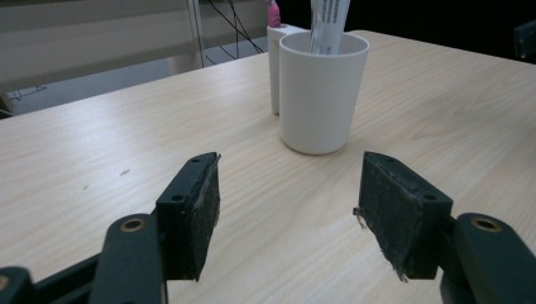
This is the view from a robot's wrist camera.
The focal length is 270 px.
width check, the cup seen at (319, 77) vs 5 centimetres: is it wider Yep
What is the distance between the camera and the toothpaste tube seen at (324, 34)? Around 20.4 centimetres
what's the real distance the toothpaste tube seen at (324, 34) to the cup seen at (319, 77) Around 3.1 centimetres
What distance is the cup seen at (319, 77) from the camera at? Around 21.5 centimetres
